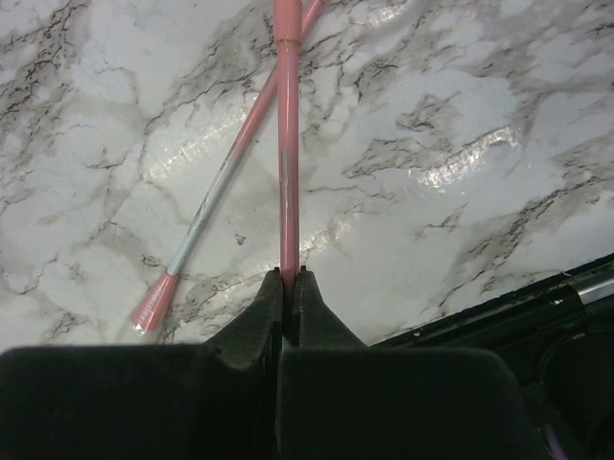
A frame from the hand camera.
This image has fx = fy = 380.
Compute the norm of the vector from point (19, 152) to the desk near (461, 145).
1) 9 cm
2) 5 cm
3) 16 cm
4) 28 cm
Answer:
4
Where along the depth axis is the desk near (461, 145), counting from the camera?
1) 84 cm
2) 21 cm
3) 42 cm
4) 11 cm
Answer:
2
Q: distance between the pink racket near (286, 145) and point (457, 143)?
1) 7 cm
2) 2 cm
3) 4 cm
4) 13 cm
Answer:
4
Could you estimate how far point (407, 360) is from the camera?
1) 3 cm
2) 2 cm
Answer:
1
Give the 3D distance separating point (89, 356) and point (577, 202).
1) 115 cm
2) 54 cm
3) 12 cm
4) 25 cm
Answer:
4
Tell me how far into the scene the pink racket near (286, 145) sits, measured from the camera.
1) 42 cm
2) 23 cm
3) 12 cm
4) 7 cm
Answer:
3
